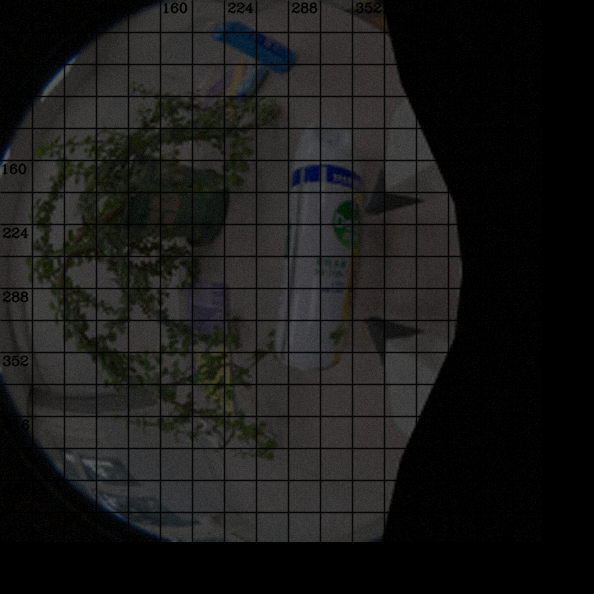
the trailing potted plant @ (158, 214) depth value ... 0.266 m
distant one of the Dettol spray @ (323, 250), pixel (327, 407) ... pixel (327, 407)
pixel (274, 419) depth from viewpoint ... 0.260 m
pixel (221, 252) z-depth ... 0.353 m
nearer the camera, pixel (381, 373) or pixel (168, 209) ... pixel (381, 373)
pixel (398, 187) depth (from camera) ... 0.085 m
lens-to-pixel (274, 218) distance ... 0.267 m
